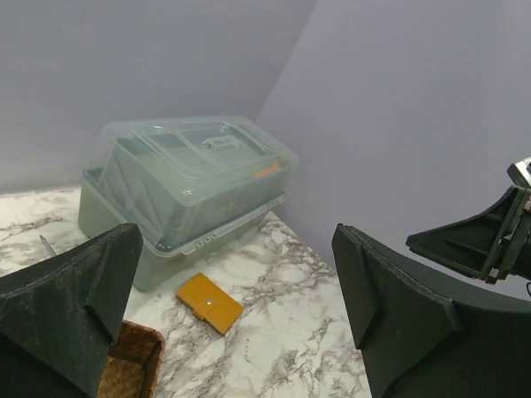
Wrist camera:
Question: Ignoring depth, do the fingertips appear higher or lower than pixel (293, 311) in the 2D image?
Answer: higher

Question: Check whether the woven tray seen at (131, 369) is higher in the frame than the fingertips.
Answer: no

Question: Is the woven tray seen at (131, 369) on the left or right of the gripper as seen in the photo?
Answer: left

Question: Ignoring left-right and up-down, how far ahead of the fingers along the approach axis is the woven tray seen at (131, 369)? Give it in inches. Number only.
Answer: 1.2

